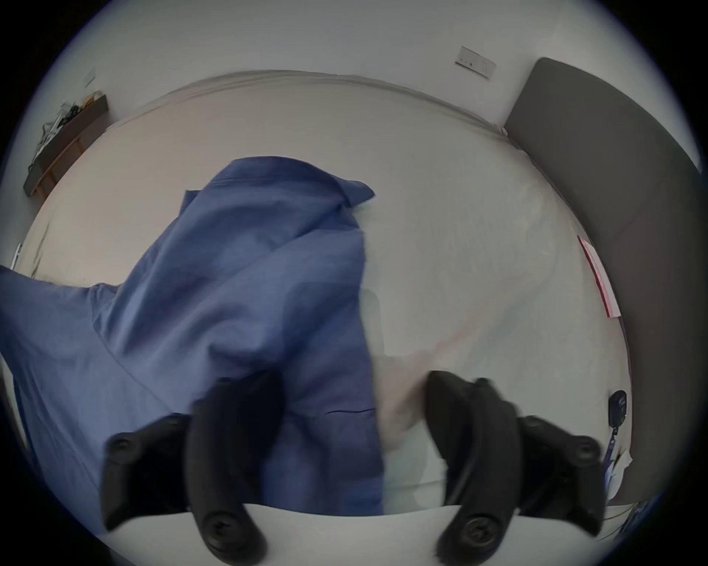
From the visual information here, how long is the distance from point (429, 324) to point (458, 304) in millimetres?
32

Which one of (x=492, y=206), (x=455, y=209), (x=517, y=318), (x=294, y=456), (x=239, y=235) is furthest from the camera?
(x=492, y=206)

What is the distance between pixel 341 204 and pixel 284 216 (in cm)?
4.8

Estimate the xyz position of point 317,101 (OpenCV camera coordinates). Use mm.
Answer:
(-77, -380, 323)

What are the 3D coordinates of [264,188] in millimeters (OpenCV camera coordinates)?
(-67, -71, 137)

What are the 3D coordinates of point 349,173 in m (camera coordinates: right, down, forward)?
(-0.005, -0.115, 0.199)

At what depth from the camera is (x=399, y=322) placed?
0.131 m

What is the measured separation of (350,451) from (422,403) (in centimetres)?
5.0

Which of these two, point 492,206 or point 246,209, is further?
point 492,206

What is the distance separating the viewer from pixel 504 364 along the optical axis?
0.127m

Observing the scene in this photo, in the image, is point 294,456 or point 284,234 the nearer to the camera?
point 294,456

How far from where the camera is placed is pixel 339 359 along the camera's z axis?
0.108 m

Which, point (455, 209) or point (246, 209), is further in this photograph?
point (455, 209)

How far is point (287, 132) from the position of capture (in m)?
0.232

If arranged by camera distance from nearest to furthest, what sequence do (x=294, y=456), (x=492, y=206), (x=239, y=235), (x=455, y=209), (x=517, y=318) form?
1. (x=294, y=456)
2. (x=239, y=235)
3. (x=517, y=318)
4. (x=455, y=209)
5. (x=492, y=206)

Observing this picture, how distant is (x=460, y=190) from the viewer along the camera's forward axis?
228 millimetres

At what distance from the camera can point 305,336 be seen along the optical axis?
10.9 cm

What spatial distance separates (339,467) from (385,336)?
0.082m

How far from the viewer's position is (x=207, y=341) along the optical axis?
0.302 ft

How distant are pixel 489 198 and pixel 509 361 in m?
0.224

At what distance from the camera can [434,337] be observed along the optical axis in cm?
13.0

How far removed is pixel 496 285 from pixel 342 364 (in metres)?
0.153

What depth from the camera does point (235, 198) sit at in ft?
0.410
